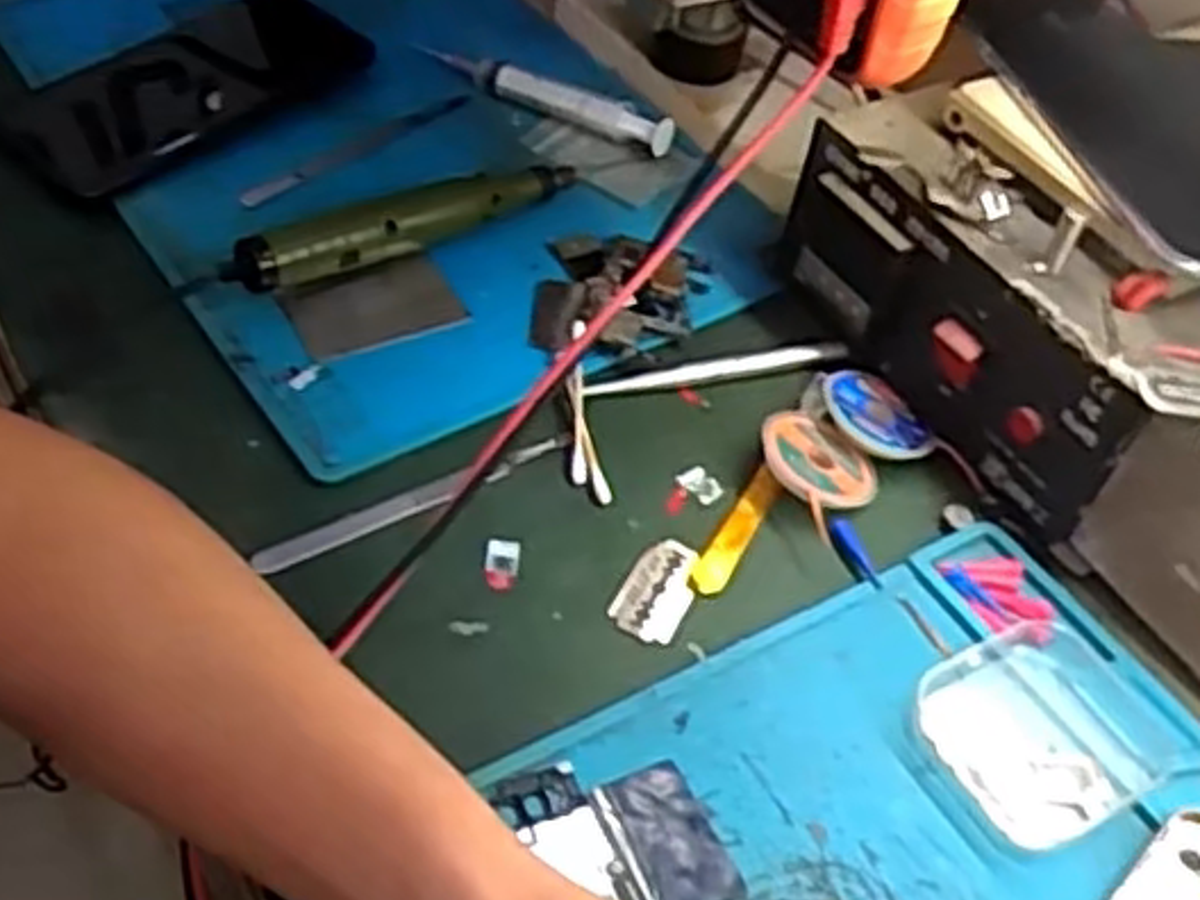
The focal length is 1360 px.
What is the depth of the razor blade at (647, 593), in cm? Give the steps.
Edge pixels: (685, 544), (633, 639)
Actual span parallel to the image plane ≈ 3.7 cm
Span in pixels = √((685 − 633)² + (639 − 544)²) = 108 px
Depth = focal length × actual span ÷ span in pixels = 1360 × 3.7 ÷ 108 = 46.6 cm
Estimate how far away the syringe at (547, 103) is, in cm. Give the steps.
Edge pixels: (420, 50), (673, 142)
Actual span parallel to the image plane ≈ 12.7 cm
Span in pixels = √((673 − 420)² + (142 − 50)²) = 269 px
Depth = focal length × actual span ÷ span in pixels = 1360 × 12.7 ÷ 269 = 64.2 cm
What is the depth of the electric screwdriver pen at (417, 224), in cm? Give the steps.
Edge pixels: (220, 278), (570, 172)
Actual span parallel to the image plane ≈ 15.0 cm
Span in pixels = √((570 − 220)² + (278 − 172)²) = 366 px
Depth = focal length × actual span ÷ span in pixels = 1360 × 15.0 ÷ 366 = 55.7 cm
